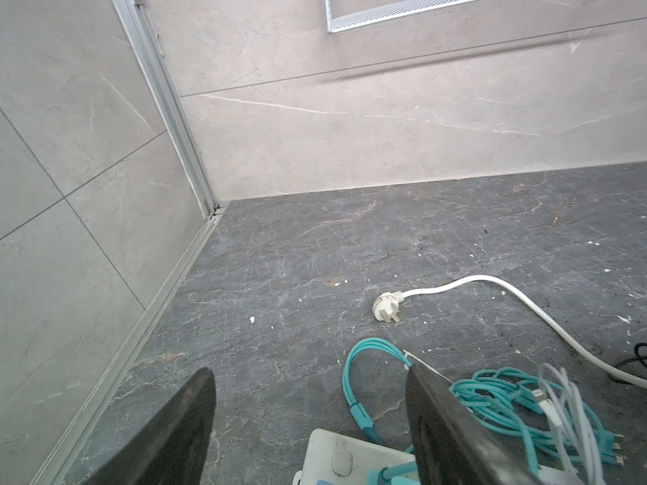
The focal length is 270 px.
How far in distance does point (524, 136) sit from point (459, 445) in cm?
66.4

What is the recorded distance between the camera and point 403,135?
1.868 ft

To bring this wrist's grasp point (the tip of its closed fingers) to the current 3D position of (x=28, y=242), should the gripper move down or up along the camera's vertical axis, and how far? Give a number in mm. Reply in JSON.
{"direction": "up", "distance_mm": 46}

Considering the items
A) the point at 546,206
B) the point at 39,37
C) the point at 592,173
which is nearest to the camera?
the point at 39,37

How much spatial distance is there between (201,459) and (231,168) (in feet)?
2.04

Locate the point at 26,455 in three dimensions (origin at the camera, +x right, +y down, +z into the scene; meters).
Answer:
(-0.341, 0.228, 0.306)

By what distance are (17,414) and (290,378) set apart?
31.0 cm

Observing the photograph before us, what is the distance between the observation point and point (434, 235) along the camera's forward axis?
460 millimetres

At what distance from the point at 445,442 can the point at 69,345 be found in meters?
0.47

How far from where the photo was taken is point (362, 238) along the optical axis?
0.48 metres

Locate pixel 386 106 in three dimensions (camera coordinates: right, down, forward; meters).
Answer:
(0.125, -0.256, 0.538)

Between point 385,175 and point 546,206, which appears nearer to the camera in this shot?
point 546,206

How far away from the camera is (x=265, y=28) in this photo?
471mm

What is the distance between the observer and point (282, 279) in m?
0.43

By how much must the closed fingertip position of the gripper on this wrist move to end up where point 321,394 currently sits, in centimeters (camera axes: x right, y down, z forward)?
(0.2, 10.4, 20.0)

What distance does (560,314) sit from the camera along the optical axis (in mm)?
332

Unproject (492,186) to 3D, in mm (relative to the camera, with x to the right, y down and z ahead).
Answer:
(331, -104, 546)

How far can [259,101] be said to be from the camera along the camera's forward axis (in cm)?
54.4

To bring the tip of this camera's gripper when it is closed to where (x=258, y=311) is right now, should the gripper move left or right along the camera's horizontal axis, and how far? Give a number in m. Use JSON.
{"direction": "left", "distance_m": 0.088}

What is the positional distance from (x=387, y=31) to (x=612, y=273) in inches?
18.61

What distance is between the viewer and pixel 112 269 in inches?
16.45

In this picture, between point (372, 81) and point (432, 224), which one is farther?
point (372, 81)

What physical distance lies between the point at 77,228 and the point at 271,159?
37.5cm

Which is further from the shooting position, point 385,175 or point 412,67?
point 385,175

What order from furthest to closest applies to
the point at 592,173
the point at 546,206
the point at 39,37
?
the point at 592,173 > the point at 546,206 > the point at 39,37

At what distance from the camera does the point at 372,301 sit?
1.235 ft

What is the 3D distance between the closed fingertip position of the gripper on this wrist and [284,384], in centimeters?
23.8
